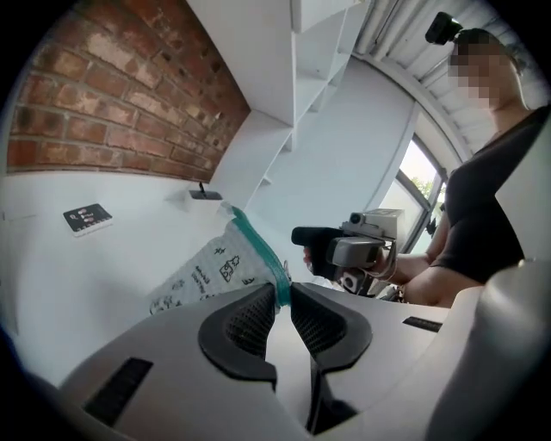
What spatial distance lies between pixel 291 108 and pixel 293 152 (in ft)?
1.663

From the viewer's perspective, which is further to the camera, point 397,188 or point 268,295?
point 397,188

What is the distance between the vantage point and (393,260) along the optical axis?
6.08 inches

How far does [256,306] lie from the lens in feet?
0.264

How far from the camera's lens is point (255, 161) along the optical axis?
0.550 meters

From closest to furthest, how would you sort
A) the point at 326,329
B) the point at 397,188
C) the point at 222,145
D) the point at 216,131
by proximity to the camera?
1. the point at 326,329
2. the point at 216,131
3. the point at 222,145
4. the point at 397,188

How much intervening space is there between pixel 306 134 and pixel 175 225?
97.2 cm

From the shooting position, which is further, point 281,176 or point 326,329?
point 281,176

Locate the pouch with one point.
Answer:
[212,271]

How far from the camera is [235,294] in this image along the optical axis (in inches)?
3.38

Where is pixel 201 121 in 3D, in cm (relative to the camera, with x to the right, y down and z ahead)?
(-31.5, -40.1, 41.6)

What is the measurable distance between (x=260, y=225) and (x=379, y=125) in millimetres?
1307

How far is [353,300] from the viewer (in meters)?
0.070

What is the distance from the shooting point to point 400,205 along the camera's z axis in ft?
3.930

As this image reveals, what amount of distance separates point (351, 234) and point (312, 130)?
3.106ft

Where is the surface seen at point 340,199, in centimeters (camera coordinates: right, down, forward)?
(47.7, -15.8, 95.4)

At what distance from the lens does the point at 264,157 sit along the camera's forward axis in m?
0.544

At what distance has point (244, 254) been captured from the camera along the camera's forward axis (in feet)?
0.397
